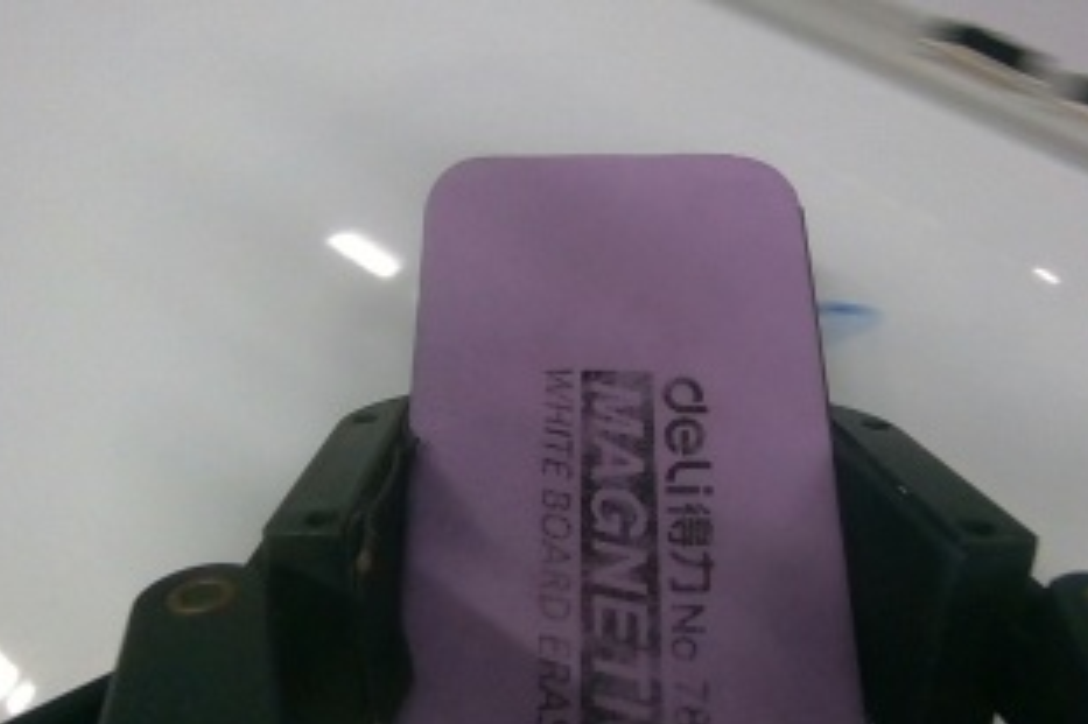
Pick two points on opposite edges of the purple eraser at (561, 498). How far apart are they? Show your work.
Actual size ≈ 4.4 cm
Edges: (411, 498), (834, 498)
Size in the image = 834 - 411 = 423 px
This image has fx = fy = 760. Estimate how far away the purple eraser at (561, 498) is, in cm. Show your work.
Depth = focal length · actual size / size in the image = 760 · 4.4 / 423 = 7.9 cm
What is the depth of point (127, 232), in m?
0.14
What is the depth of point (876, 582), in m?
0.07
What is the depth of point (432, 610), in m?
0.08
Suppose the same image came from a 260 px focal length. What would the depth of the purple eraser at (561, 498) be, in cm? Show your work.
Depth = focal length · actual size / size in the image = 260 · 4.4 / 423 = 2.7 cm
